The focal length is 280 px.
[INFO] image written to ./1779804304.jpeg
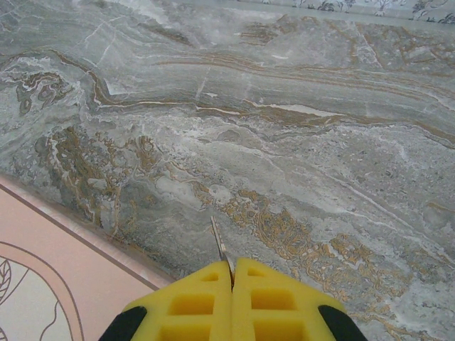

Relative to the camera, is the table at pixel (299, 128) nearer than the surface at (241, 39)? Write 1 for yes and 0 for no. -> 1
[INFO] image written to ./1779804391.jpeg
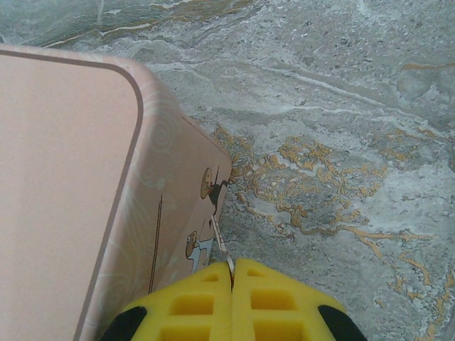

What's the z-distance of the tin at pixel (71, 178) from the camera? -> roughly 6.6 cm
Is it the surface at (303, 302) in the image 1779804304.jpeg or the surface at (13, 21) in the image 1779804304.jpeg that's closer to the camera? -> the surface at (303, 302) in the image 1779804304.jpeg
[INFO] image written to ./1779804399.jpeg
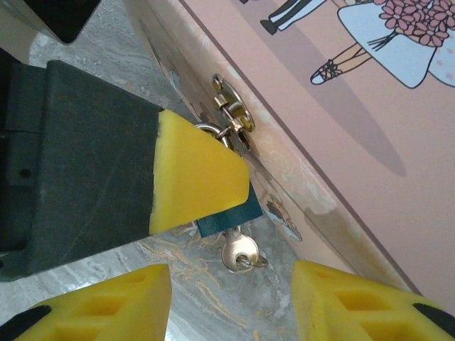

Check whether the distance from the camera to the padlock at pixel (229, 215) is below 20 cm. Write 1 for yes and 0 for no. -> 1
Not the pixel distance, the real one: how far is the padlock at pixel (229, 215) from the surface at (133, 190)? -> roughly 3.9 cm
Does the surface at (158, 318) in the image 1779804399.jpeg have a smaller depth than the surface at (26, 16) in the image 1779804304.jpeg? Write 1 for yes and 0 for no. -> 1
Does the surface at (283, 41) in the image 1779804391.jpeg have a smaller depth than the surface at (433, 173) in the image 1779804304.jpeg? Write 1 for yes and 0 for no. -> 1
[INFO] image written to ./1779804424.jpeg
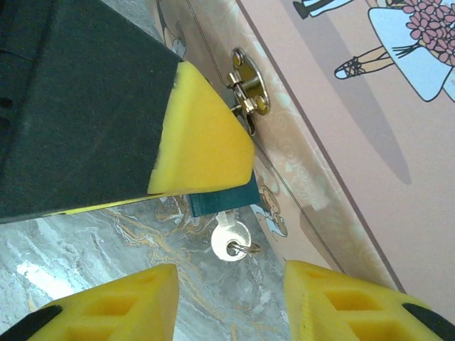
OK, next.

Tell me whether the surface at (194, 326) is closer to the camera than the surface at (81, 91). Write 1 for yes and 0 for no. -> 0
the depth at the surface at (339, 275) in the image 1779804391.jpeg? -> roughly 12.5 cm
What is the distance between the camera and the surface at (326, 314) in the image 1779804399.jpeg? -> roughly 6.3 cm
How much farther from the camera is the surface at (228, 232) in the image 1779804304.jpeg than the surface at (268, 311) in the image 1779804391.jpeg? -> 12.4 cm
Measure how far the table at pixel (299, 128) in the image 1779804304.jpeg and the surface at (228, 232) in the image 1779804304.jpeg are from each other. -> roughly 9.6 cm
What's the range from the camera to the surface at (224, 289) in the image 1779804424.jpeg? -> roughly 18.2 cm
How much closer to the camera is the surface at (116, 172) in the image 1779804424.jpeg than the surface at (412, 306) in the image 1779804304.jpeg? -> 9.9 cm
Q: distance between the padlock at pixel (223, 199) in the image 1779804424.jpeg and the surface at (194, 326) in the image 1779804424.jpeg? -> roughly 12.8 cm
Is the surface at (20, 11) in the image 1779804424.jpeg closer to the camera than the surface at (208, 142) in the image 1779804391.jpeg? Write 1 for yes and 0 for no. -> 1
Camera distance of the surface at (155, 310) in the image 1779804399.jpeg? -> roughly 7.6 cm
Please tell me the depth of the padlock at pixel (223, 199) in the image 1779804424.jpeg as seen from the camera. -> roughly 9.1 cm
